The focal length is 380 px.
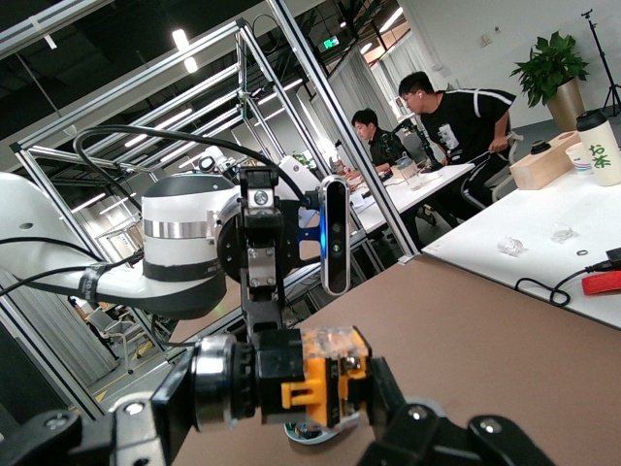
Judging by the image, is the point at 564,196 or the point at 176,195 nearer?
the point at 176,195

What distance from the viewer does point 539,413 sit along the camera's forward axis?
0.546 metres

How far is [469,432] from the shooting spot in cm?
10.3

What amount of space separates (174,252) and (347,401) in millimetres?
288

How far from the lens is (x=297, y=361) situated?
5.37 inches

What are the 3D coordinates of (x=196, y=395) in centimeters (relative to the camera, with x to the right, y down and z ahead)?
(-4.2, 5.8, 13.4)

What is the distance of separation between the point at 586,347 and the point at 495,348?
5.79 inches

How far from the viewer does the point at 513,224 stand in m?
1.129

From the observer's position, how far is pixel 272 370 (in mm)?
135

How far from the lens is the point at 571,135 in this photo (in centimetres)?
124.2

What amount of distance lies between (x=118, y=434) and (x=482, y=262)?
3.503 ft

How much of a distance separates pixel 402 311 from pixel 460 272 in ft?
0.655

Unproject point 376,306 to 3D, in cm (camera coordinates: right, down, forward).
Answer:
(19.3, 21.6, 113.1)

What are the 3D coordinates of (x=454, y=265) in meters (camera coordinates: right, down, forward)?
(0.420, 0.092, 1.109)

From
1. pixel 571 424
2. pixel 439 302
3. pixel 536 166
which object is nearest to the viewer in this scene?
pixel 571 424

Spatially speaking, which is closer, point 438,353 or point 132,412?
point 132,412

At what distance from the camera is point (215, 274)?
399mm

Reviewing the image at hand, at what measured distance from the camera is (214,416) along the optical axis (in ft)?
0.435

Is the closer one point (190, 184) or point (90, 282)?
point (190, 184)

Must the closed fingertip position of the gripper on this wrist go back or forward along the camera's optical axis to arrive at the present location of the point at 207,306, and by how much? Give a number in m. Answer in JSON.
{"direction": "forward", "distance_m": 0.247}

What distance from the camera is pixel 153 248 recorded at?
0.381 m

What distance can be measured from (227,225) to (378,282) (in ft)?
3.427

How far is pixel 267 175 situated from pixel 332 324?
963mm

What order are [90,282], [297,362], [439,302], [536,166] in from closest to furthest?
[297,362]
[90,282]
[439,302]
[536,166]

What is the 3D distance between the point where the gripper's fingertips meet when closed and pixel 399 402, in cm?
6.0

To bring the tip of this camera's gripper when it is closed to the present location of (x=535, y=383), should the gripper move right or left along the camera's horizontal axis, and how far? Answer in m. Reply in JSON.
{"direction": "right", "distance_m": 0.367}

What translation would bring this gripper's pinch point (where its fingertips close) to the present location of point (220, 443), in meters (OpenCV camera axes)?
(-0.212, 0.444, 0.736)
